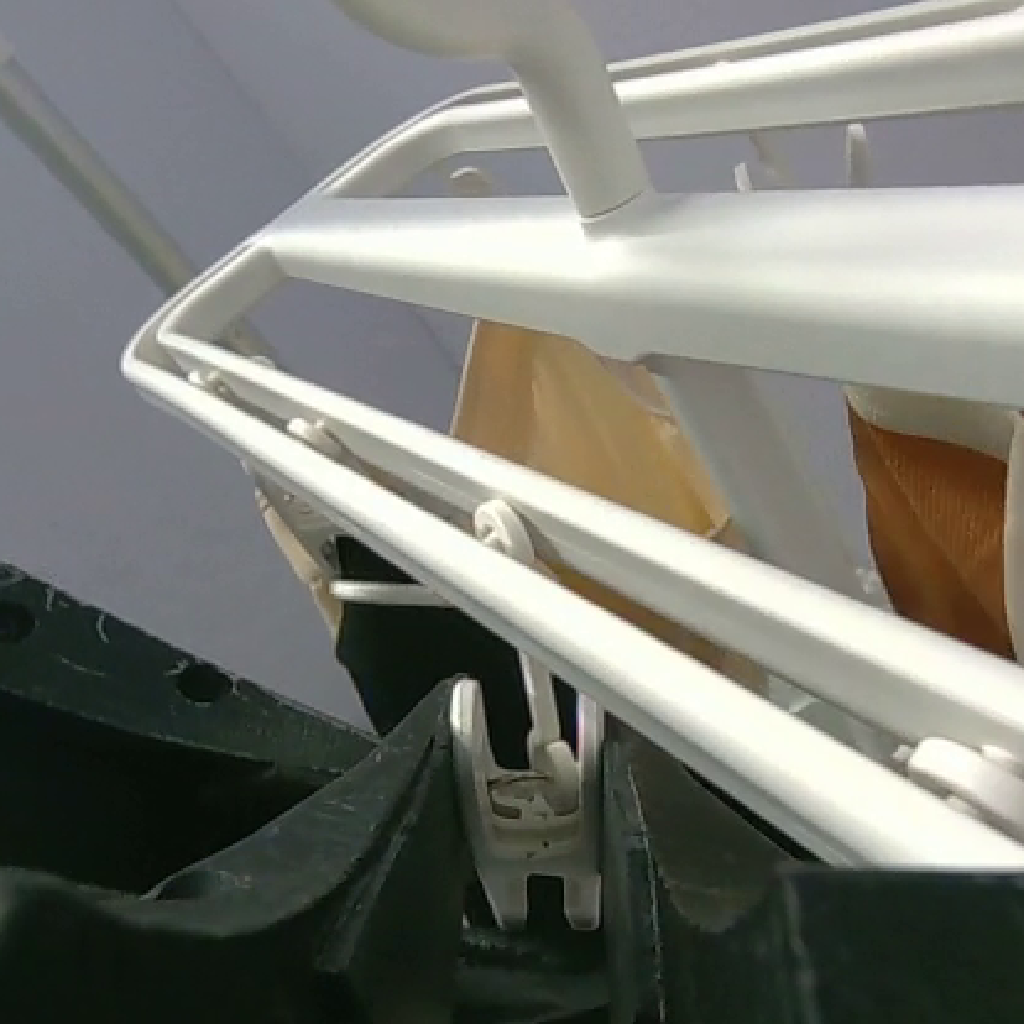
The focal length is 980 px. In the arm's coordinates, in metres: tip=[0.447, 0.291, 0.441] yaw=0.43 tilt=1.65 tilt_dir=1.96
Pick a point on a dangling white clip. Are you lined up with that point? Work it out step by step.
Dangling white clip: pixel (533, 829)
Going straight down, the gripper lands at: (536, 709)
Offset right in the picture ~ -0.002 m
Offset up in the picture ~ -0.019 m
Picture right, in the arm's axes = (cos(yaw), sin(yaw)) = (cos(0.43), sin(0.43)) = (0.909, 0.417)
Picture up, in the arm's axes = (-sin(yaw), cos(yaw)) = (-0.417, 0.909)
Move = offset right * picture right + offset up * picture up = -0.002 * (0.909, 0.417) + (-0.019) * (-0.417, 0.909) = (0.006, -0.018) m
New position = tip + move = (0.447, 0.291) + (0.006, -0.018) = (0.453, 0.273) m
Length of the move = sqrt(0.006**2 + (-0.018)**2) = 0.019 m
Lined up (within 0.02 m)? 0.019 < 0.02, so yes
